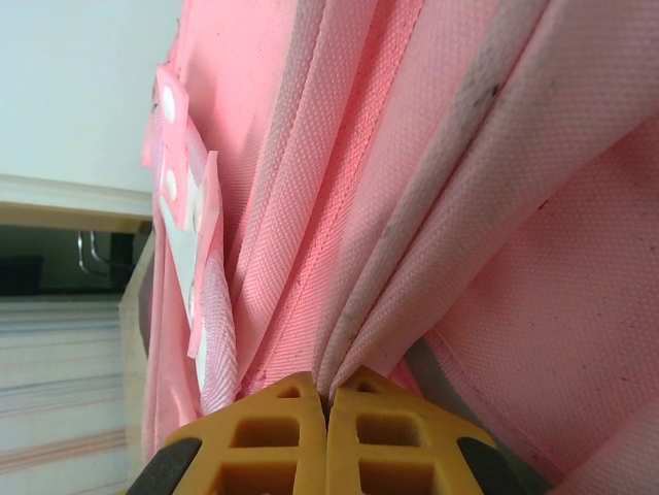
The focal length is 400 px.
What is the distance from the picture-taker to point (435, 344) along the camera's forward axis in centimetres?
9.6

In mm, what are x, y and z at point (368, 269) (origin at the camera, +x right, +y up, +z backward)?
(7, -4, -75)

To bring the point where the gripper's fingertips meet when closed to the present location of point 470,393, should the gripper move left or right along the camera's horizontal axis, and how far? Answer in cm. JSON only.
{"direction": "right", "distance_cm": 3.1}

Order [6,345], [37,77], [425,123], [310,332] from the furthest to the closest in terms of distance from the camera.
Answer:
[6,345] → [37,77] → [310,332] → [425,123]

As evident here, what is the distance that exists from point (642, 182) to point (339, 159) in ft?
0.19

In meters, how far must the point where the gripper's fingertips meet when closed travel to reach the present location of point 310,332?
0.02

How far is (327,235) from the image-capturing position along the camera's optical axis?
99mm

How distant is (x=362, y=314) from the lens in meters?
0.08

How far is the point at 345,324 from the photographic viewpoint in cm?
7.8

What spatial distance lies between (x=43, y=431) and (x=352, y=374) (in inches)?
31.39

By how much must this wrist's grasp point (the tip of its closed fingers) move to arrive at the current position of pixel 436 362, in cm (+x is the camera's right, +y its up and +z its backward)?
(2.4, 0.8, -0.3)

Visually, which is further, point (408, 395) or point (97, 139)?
point (97, 139)

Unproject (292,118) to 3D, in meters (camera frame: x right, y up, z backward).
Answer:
(-0.009, 0.028, -0.089)

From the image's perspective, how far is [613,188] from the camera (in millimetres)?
69

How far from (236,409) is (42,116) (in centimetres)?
53.6

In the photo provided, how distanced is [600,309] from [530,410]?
26 mm

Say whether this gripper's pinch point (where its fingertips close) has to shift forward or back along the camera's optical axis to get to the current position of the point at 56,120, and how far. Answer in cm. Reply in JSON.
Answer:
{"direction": "forward", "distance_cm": 38.1}

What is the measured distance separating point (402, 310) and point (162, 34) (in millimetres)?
465

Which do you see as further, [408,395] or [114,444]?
[114,444]

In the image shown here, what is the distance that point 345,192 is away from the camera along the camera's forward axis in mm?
95

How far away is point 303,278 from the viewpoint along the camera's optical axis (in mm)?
104

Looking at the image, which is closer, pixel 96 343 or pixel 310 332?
pixel 310 332

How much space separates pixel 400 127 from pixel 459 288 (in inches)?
1.28

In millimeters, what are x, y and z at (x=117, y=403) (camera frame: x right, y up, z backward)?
(-393, -289, -733)

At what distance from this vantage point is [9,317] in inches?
27.62

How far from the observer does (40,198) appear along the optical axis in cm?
57.8

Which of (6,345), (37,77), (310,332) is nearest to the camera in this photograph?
(310,332)
